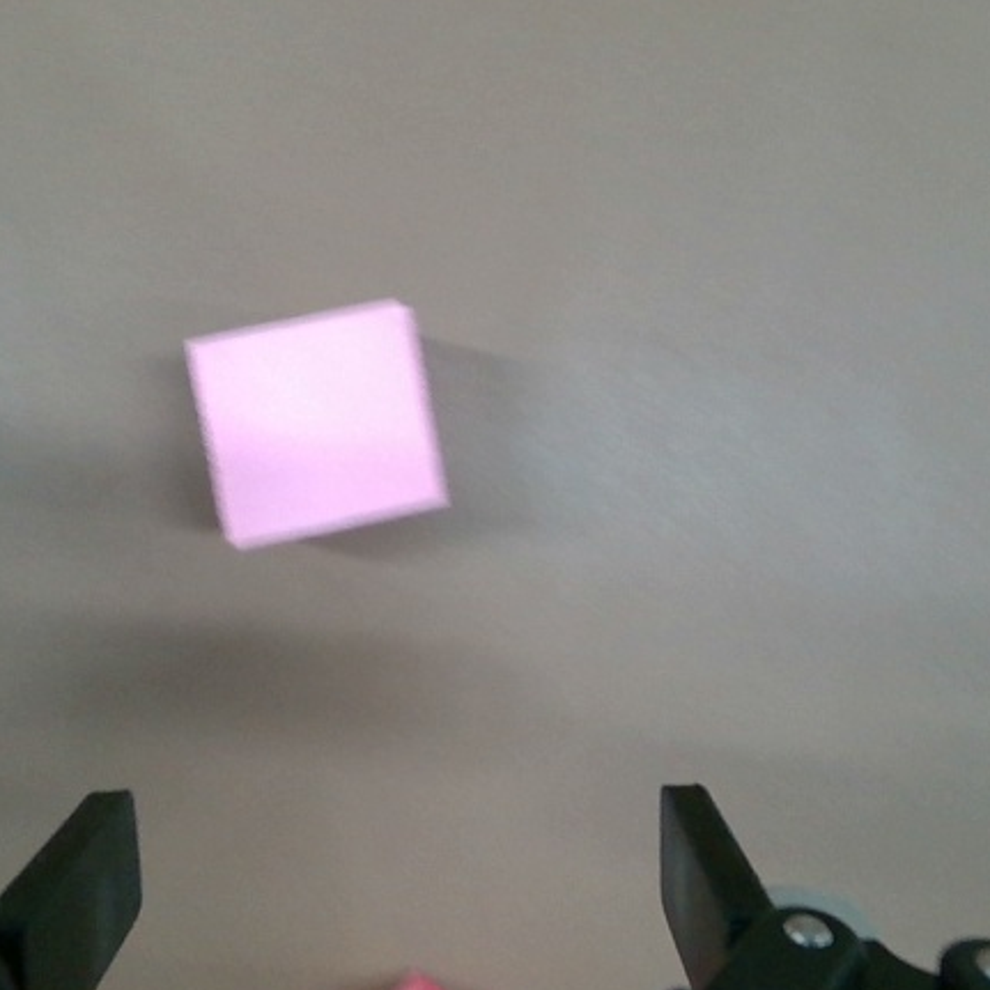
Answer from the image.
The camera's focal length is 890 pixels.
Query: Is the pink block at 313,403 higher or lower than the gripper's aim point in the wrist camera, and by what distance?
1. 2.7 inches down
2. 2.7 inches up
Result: 2.
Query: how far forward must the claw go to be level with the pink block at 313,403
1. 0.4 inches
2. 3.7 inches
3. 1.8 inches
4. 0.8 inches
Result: 2.
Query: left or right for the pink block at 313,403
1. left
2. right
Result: 1.
